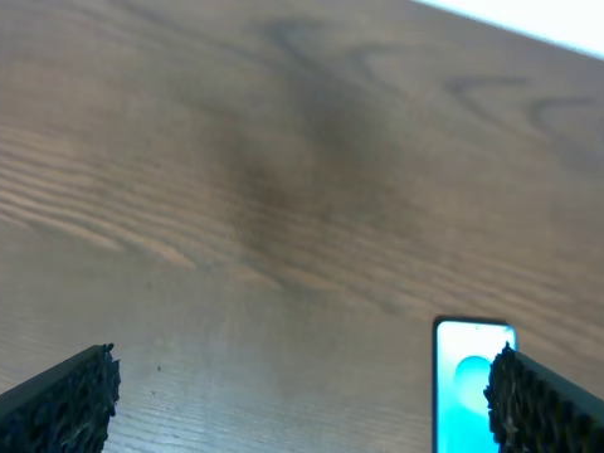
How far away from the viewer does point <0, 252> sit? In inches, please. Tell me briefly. Along the camera's viewing axis, point <0, 252> is 13 inches out.
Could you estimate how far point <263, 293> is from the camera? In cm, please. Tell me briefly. From the lens, point <263, 293> is about 34 centimetres away.
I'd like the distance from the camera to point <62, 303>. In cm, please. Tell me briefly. The camera sees point <62, 303> at a depth of 32 centimetres.
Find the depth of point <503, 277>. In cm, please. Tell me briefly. Point <503, 277> sits 38 centimetres from the camera.
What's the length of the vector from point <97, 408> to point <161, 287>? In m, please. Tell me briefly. From point <97, 408> to point <161, 287> it is 0.25 metres.
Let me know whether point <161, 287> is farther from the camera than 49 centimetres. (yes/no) No
